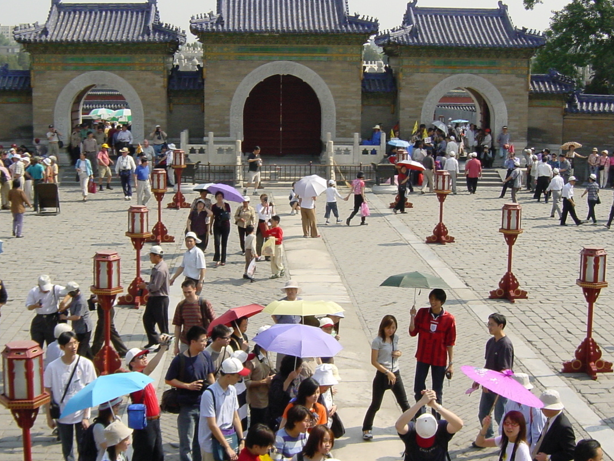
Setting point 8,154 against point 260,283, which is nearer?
point 260,283

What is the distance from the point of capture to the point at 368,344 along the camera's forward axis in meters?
13.3

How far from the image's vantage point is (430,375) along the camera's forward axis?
415 inches

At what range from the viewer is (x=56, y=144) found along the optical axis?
3093cm

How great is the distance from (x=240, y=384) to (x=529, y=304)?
786 centimetres

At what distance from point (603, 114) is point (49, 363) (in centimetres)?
2796

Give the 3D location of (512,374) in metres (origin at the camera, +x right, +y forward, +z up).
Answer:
(1.84, 8.32, -1.29)

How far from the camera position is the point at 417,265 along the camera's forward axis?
18.1 meters

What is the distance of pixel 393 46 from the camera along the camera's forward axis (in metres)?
32.7

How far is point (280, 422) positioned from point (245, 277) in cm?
840

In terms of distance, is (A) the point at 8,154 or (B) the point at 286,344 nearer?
(B) the point at 286,344

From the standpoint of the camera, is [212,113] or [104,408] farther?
[212,113]

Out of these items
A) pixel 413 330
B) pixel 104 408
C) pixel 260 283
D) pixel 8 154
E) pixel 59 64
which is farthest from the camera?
pixel 59 64

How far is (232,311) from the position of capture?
10238 millimetres

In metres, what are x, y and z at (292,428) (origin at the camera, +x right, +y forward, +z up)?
(-0.11, 7.42, -1.56)

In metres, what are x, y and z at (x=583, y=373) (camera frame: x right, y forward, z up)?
(3.50, 11.74, -1.81)

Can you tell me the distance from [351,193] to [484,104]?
1179 centimetres

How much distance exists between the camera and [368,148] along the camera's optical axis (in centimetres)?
3059

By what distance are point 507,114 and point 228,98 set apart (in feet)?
32.2

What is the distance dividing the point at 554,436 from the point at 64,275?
11.1m

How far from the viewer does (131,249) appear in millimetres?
19481

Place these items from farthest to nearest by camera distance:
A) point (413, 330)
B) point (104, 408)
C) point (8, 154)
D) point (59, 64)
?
1. point (59, 64)
2. point (8, 154)
3. point (413, 330)
4. point (104, 408)

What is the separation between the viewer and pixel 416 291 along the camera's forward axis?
47.5ft
